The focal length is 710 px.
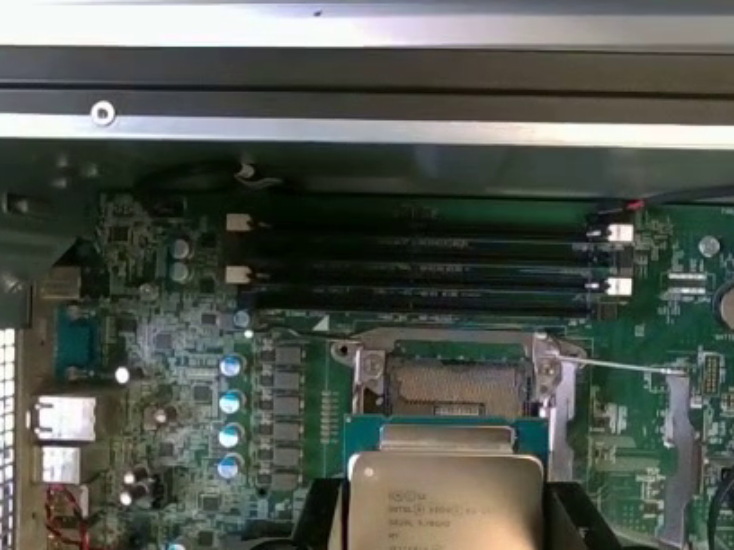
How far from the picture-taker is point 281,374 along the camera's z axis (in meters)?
0.290

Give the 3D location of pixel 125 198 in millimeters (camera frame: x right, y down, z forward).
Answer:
(-102, -32, 305)

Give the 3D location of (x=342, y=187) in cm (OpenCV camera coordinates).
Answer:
(-1.0, -3.6, 29.5)

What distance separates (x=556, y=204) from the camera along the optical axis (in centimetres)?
28.8

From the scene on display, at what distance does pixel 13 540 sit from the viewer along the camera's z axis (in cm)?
26.3

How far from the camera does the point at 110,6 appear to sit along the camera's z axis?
32.8 centimetres

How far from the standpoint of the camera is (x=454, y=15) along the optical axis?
31.6 cm

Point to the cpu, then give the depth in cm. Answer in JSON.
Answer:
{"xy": [443, 541], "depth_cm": 13.6}

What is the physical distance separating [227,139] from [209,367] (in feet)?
0.565

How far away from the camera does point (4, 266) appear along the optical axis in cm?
22.5

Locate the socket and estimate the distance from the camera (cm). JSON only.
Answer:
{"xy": [447, 372], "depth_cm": 28.5}

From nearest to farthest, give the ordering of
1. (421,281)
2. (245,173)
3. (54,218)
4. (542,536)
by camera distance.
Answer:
1. (542,536)
2. (54,218)
3. (245,173)
4. (421,281)

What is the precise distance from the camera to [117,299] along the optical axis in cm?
30.4

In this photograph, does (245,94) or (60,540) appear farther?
(60,540)

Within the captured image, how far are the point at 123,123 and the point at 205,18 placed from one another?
19.9cm

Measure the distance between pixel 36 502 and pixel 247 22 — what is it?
0.221 m

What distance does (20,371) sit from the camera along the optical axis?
0.268 metres

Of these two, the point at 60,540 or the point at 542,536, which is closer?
the point at 542,536

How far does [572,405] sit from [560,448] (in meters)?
0.019
